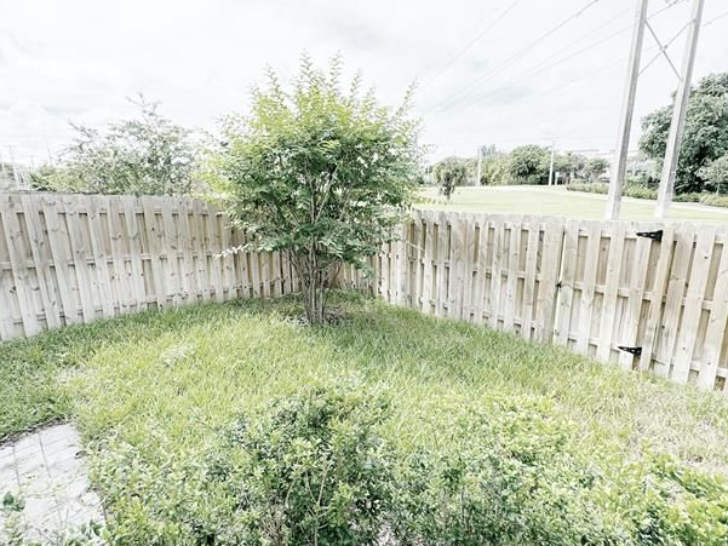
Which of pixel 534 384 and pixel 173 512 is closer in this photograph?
pixel 173 512

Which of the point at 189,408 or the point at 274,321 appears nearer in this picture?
the point at 189,408

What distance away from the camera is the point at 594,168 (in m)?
18.5

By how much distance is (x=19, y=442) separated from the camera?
2.53 meters

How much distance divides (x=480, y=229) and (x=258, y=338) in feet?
8.98

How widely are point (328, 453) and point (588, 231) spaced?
11.0 ft

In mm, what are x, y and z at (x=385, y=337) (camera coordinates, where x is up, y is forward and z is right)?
(-685, 4143, 225)

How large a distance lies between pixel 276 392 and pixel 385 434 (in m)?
0.94

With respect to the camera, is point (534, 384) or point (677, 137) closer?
point (534, 384)

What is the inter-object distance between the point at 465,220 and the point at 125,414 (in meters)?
3.78

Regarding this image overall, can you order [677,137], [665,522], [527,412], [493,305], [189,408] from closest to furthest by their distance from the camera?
[665,522]
[527,412]
[189,408]
[493,305]
[677,137]

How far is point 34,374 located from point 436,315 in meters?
4.14

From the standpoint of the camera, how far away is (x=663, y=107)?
18.7 metres

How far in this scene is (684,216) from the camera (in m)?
12.9

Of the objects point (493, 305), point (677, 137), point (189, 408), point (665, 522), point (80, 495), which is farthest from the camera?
point (677, 137)

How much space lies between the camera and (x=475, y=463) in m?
1.33

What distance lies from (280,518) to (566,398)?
2427mm

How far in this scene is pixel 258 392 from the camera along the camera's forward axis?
2.95 meters

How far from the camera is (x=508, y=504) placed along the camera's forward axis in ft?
4.04

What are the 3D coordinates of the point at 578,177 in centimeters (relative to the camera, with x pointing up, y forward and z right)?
(469, 1913, 1044)

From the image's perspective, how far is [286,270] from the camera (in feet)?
19.7

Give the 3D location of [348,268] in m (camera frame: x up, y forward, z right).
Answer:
(0.08, 6.04, -0.26)

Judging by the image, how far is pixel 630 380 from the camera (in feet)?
10.7
